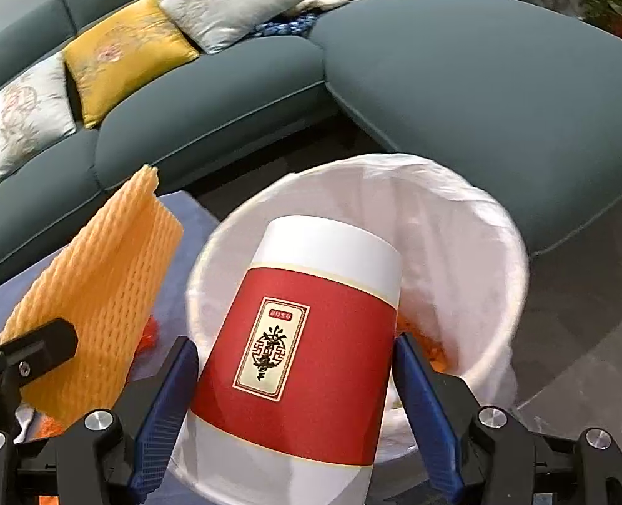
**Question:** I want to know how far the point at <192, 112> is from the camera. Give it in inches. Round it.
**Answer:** Around 36 inches.

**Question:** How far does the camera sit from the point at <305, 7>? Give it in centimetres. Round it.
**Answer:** About 111 centimetres.

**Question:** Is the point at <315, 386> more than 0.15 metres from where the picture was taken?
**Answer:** Nope

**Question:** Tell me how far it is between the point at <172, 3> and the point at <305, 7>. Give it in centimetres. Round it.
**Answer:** Approximately 47 centimetres.

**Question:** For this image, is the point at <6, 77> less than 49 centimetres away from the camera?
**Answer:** Nope

